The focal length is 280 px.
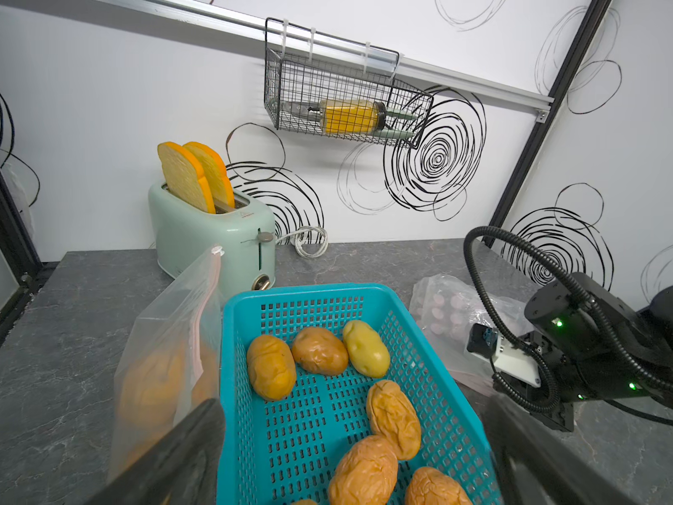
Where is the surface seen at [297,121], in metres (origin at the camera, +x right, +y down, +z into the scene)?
(-0.066, -0.211, 0.494)

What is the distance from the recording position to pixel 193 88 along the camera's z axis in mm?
538

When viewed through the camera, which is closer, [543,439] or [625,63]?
[543,439]

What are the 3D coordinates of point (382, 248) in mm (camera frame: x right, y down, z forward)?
(134, -10, 802)

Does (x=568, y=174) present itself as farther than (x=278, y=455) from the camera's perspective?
Yes

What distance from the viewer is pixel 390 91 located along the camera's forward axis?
595 mm

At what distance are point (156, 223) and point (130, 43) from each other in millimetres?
276

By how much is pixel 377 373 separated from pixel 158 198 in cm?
44.7

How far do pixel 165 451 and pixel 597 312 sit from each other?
33.7cm

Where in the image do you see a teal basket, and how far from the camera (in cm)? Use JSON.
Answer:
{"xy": [300, 291], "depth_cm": 43.6}

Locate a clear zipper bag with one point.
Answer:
[164, 349]

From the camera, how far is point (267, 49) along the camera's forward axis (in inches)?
19.95

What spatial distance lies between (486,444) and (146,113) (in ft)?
2.31

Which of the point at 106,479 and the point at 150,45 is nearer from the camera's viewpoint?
the point at 106,479

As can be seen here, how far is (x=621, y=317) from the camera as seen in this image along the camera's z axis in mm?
248

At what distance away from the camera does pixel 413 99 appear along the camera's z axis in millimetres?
666

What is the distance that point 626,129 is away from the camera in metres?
0.64

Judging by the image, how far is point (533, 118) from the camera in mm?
807

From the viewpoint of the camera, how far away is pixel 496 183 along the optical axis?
0.89 meters
